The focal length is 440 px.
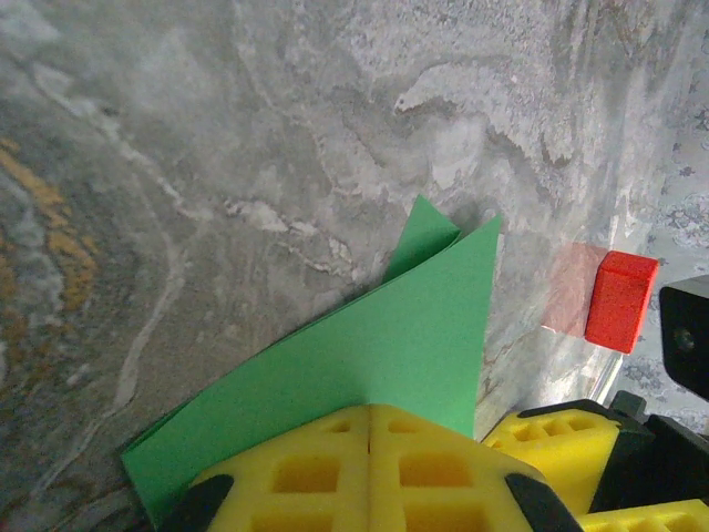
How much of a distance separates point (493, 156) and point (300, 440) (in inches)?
3.37

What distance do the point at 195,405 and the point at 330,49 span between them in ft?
0.179

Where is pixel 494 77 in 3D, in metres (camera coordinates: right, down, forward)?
(0.033, -0.046, 0.105)

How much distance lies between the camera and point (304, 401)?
7.8cm

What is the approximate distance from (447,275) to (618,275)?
0.225 meters

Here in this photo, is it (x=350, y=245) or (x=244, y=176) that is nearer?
(x=244, y=176)

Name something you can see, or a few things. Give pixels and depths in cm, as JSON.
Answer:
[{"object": "small red block", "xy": [620, 299], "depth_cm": 27.9}]

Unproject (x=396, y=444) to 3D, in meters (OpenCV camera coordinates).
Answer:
(0.006, 0.030, 0.072)

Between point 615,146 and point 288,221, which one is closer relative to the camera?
point 288,221

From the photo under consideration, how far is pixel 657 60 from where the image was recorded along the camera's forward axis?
0.254 metres

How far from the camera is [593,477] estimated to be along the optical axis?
0.175 metres

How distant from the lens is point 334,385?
83 mm

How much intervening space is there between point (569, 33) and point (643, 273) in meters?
0.190

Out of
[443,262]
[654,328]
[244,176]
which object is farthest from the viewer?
[654,328]

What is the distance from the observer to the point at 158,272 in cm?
5.2

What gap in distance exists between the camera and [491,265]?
121 mm

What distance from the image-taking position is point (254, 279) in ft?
0.209

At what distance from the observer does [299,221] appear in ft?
0.222
